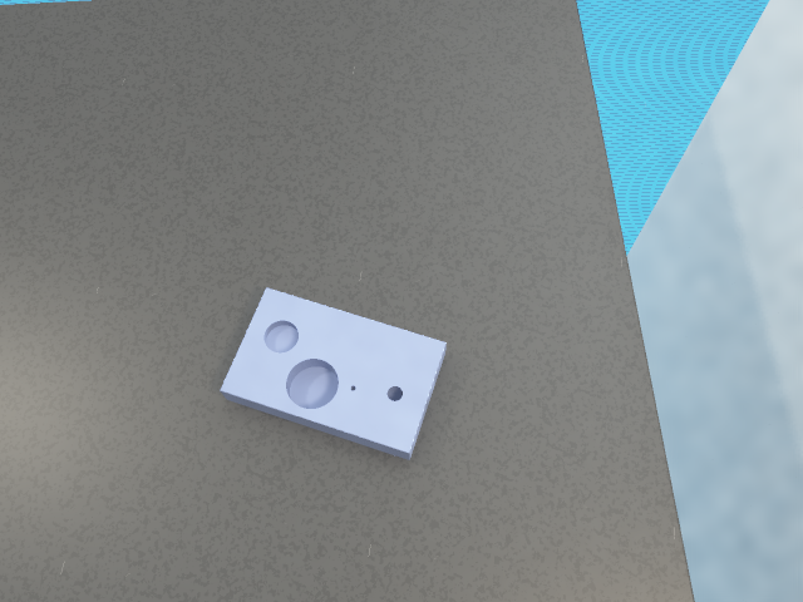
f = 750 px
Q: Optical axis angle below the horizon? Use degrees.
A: 66 degrees
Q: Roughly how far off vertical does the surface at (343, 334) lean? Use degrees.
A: 90 degrees
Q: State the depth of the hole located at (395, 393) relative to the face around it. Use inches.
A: 0.6 in
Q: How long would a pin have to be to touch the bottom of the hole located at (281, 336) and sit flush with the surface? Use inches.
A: 0.4 in
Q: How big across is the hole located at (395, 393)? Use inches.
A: 0.5 in
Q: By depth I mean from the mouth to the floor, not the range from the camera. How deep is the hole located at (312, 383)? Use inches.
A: 0.8 in
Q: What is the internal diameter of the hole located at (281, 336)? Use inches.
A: 1.1 in
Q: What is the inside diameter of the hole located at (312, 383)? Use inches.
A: 1.7 in
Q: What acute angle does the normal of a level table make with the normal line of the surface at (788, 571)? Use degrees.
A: 90 degrees
